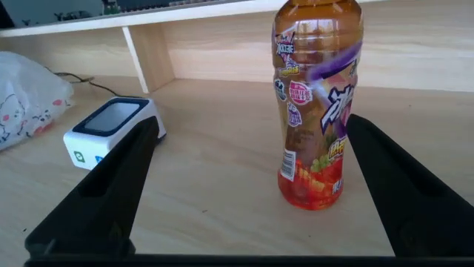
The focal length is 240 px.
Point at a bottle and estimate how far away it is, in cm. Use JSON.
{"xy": [318, 111], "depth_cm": 18.2}
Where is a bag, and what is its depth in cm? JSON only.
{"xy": [30, 96], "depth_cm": 47.0}
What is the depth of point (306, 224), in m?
0.25
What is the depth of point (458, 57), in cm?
38.7
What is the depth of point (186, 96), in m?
0.55
